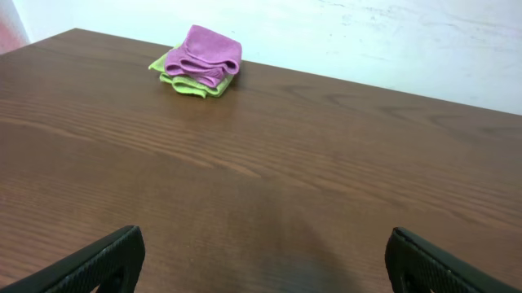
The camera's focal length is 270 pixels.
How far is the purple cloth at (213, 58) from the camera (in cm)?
45.0
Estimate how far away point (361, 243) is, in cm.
27.5
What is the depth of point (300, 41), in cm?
58.2
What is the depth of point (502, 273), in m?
0.27
